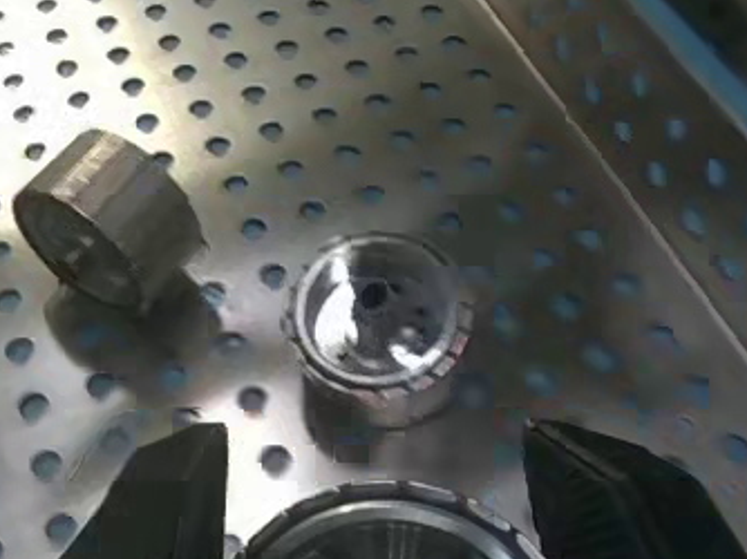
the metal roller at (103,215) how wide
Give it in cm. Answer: It measures about 3.5 centimetres.
